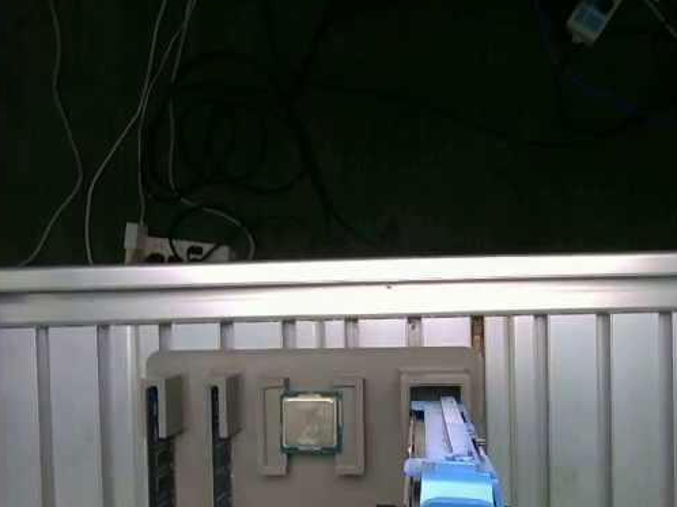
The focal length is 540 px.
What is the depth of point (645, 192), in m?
1.179
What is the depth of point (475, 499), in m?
0.130
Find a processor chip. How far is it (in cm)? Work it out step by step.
Pixel: (309, 415)
Endpoints: (311, 393), (311, 453)
Apparent span = 453 − 393 = 60 px
Real span ≈ 3.6 cm
Distance from the camera = focal length × real span ÷ apparent span = 540 × 3.6 ÷ 60 = 32.4 cm
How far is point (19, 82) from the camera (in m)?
1.188
